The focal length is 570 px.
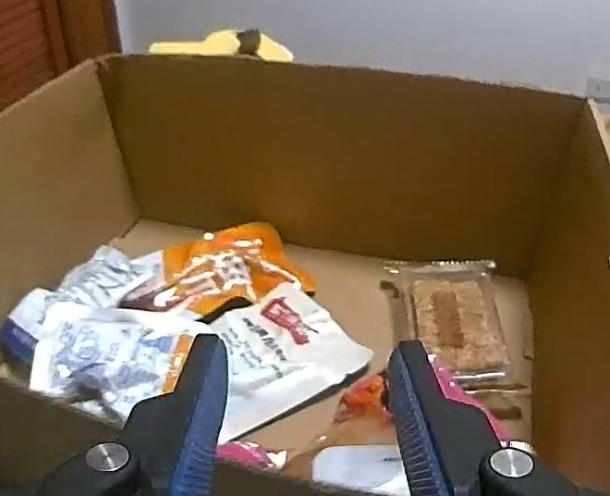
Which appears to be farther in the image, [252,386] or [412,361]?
[252,386]

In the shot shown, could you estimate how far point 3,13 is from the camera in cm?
90.9

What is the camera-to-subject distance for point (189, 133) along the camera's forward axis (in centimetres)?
35.4

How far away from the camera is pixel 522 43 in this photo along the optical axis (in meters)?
1.740

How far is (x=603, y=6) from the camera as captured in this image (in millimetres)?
1574

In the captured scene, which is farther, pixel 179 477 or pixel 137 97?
pixel 137 97

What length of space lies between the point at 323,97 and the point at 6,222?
0.193 metres

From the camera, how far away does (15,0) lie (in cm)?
93.0

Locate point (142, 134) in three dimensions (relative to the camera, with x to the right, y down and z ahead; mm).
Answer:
(-109, -75, 366)

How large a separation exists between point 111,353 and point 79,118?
0.163 meters

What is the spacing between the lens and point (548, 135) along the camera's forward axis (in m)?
0.282

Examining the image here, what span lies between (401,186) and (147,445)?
26.5 cm

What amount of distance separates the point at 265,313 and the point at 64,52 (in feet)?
3.363

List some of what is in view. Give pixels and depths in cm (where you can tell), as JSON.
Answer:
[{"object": "open cardboard box", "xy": [348, 155], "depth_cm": 32.7}, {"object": "white pouch", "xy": [358, 466]}]

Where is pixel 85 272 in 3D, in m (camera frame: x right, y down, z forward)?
(-0.123, 0.015, 0.304)

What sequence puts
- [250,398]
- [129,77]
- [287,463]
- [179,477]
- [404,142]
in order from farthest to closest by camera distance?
[129,77], [404,142], [250,398], [287,463], [179,477]

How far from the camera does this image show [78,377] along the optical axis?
0.244 meters

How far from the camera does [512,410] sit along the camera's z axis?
25.8 cm
